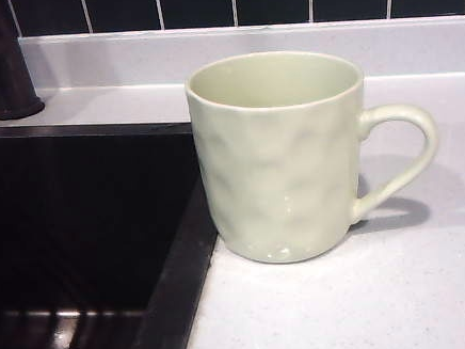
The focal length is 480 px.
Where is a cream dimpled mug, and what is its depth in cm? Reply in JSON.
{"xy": [277, 160], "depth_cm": 22.5}
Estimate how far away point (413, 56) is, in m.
0.493
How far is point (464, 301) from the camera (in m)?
0.236
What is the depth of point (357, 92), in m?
0.227
